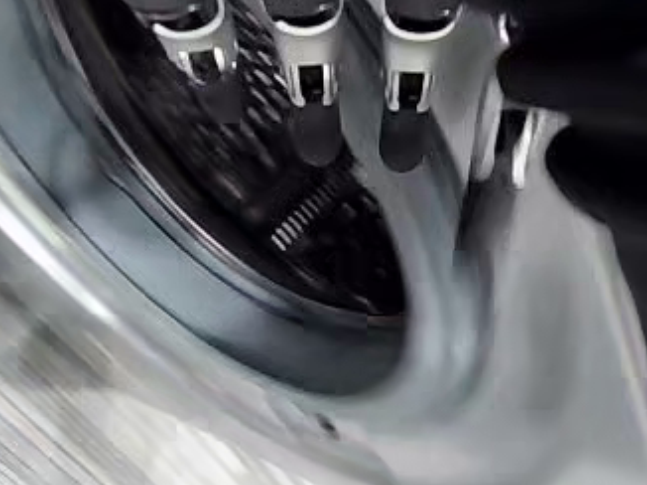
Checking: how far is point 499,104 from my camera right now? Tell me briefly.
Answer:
Around 161 millimeters.
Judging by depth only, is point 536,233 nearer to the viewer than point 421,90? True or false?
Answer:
False.
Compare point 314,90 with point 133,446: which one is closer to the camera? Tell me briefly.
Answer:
It looks like point 314,90 is nearer.
